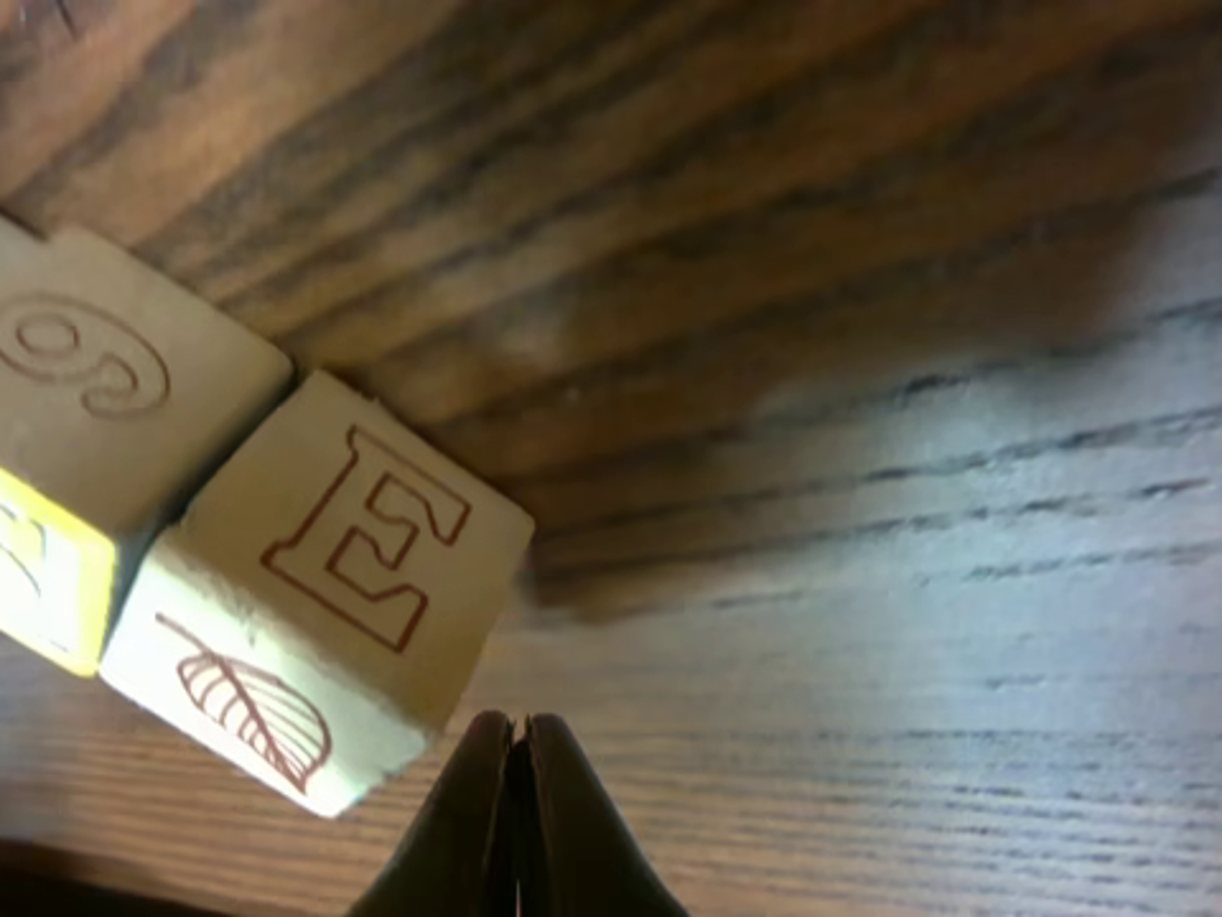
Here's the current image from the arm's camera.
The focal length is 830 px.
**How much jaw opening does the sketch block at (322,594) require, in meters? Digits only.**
0.031

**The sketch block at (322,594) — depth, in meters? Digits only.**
0.077

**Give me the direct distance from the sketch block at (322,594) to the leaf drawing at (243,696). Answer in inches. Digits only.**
0.6

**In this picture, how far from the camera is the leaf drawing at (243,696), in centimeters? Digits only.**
8.1

